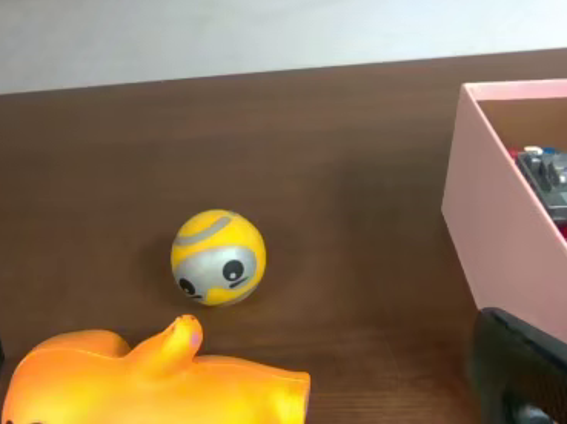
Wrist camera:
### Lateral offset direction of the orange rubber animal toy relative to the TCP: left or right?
left

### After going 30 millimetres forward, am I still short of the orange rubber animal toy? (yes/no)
yes

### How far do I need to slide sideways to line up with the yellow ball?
10 millimetres to the left

